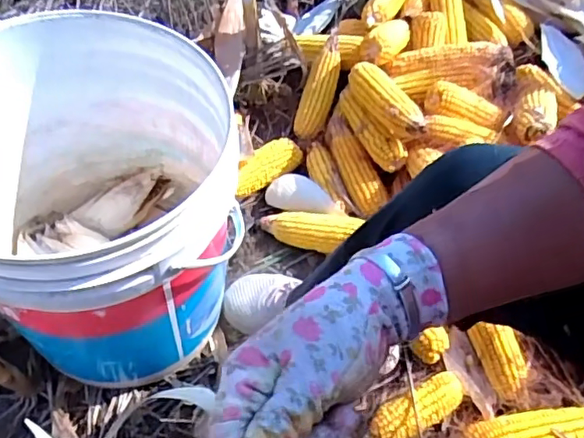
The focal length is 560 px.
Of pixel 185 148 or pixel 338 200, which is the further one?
pixel 338 200

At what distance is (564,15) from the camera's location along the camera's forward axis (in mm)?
1025

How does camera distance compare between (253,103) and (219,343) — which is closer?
(219,343)

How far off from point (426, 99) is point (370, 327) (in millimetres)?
667

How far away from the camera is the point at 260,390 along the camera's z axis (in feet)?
0.887

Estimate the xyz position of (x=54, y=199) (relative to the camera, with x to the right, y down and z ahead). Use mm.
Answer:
(-330, -27, 791)

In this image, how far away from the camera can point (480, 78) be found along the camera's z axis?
0.891 metres

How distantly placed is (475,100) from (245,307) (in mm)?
464

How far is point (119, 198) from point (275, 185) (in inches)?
9.63

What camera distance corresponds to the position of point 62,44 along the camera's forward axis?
62.3 centimetres

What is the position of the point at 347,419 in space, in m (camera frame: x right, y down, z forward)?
(0.028, 0.102, 0.284)

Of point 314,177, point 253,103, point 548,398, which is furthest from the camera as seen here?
point 253,103

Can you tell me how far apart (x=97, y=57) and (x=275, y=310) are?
380 millimetres

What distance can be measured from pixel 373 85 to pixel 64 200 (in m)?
0.485

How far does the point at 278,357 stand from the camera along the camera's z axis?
0.899ft

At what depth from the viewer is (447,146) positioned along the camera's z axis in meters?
0.814

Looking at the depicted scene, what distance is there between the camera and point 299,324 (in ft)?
0.916

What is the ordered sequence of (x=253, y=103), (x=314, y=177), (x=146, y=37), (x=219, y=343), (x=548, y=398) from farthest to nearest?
(x=253, y=103) > (x=314, y=177) > (x=219, y=343) > (x=548, y=398) > (x=146, y=37)

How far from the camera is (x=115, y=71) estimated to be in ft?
2.148

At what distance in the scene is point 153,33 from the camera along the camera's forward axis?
0.597 meters

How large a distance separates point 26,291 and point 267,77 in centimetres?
61.7

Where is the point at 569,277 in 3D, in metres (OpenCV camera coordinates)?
(0.169, 0.035, 0.337)

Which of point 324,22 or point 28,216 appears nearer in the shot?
point 28,216
